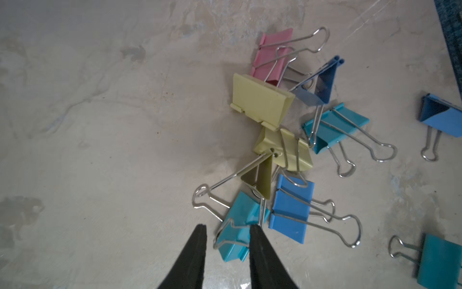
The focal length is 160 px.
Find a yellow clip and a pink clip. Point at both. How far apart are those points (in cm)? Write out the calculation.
Yellow clip: at (259, 99), depth ~ 14.0 cm
Pink clip: at (267, 52), depth ~ 16.6 cm
Gap across the image ~ 5.3 cm
Depth gap = 16.6 - 14.0 = 2.6 cm
Straight-line distance = sqrt(gap across the image**2 + depth gap**2) = sqrt(5.3**2 + 2.6**2) = 5.9 cm
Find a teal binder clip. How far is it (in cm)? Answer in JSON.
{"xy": [340, 121], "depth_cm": 16.5}
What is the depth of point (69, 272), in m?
0.14
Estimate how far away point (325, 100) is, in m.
0.13
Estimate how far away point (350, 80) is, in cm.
18.9
